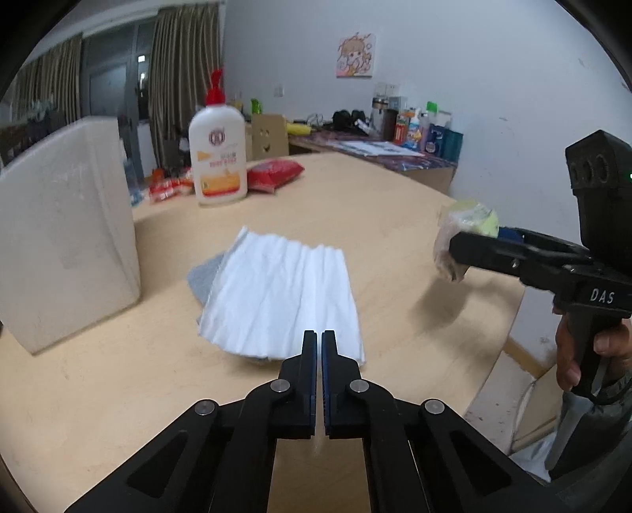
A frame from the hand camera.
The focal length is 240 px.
Where along the depth axis is pixel (427, 300), counting from the camera (inches)? Reply in plain English. The camera is 8.0 inches from pixel (427, 300).
Pixel (345, 185) is it farther from camera than pixel (293, 103)? (Y/N) N
What depth would a depth sensor at the camera report for pixel (177, 327) (inches)? Reply in plain English. Pixel (177, 327) sits about 6.3 inches away.
Depth to pixel (283, 472), please. I need it in inches. Reply in plain English. Approximately 3.7 inches.
